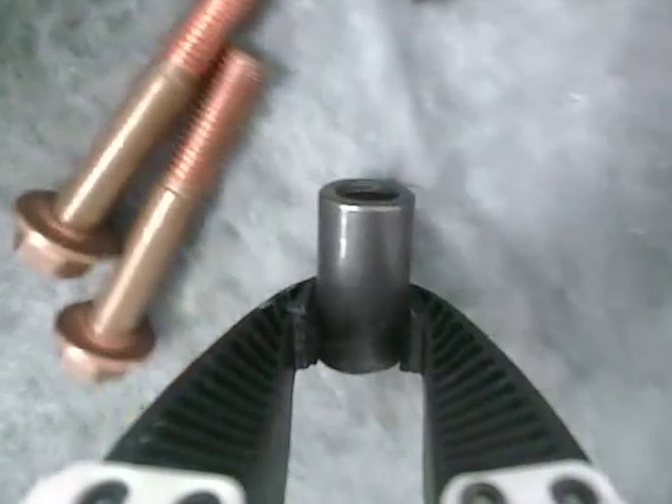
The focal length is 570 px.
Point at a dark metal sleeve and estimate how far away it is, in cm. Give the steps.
Location: (366, 265)
Edge pixels: (361, 372), (367, 179)
Size in pixels = √((367 - 361)² + (372 - 179)²) = 193 px
Physical size ≈ 4.0 cm
Depth = focal length × physical size / size in pixels = 570 × 4.0 / 193 = 11.8 cm
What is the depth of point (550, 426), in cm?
8.8
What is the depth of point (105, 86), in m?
0.114
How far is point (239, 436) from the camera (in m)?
0.084
